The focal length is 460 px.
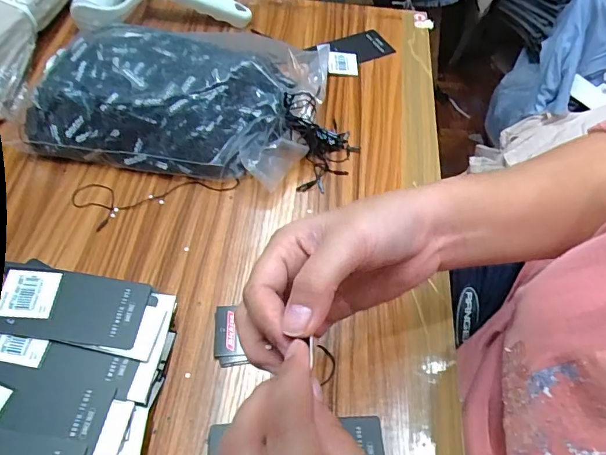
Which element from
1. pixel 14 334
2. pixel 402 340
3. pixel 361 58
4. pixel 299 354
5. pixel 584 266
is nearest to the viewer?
pixel 299 354

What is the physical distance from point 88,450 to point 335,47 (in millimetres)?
458

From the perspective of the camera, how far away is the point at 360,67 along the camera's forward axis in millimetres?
518

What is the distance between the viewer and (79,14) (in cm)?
49.8

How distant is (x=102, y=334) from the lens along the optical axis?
0.296 m

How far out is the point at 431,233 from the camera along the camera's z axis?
0.243 metres

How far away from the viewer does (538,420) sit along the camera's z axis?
0.227 m

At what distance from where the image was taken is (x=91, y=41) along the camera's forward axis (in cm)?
42.5

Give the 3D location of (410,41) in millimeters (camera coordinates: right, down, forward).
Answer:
(129, -222, 549)

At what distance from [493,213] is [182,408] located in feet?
0.763

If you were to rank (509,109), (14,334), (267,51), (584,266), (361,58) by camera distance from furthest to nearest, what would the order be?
(509,109) → (361,58) → (267,51) → (14,334) → (584,266)

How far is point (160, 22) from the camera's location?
0.559 m

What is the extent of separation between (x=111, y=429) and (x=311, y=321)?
15.9 cm

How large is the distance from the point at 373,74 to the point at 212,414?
390 mm

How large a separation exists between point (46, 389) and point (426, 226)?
0.792 ft

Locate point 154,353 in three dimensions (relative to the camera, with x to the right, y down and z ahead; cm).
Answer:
(-9.7, 8.3, 30.1)

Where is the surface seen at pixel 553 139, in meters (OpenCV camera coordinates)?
(0.525, -0.184, 0.964)

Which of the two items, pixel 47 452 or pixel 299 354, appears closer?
pixel 299 354

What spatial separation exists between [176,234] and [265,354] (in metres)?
0.196

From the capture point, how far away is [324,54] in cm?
48.1

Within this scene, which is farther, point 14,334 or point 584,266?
point 14,334

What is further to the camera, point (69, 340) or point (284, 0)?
point (284, 0)

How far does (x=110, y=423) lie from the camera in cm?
27.2
